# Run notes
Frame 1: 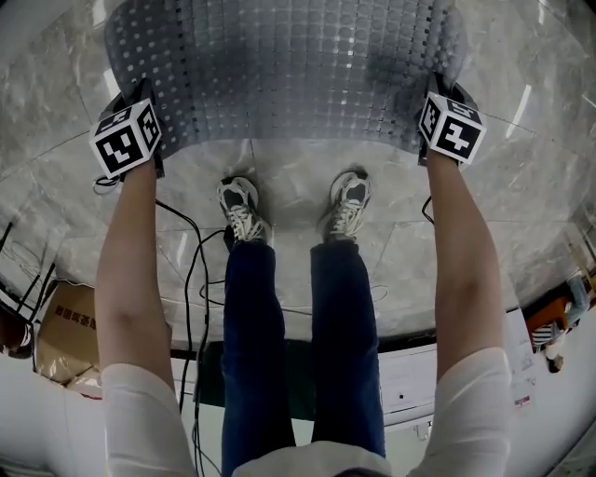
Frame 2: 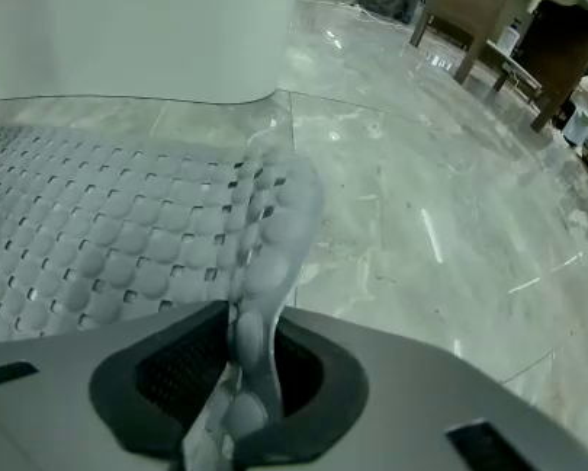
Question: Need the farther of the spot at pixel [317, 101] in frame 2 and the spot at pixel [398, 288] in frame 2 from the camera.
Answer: spot at pixel [317, 101] in frame 2

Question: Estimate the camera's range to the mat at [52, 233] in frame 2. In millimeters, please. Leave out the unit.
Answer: 117

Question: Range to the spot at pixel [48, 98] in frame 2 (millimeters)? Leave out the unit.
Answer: 169

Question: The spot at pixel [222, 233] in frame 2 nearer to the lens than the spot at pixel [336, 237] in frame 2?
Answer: Yes.

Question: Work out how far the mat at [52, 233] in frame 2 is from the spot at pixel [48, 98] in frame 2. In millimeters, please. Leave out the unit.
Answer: 306

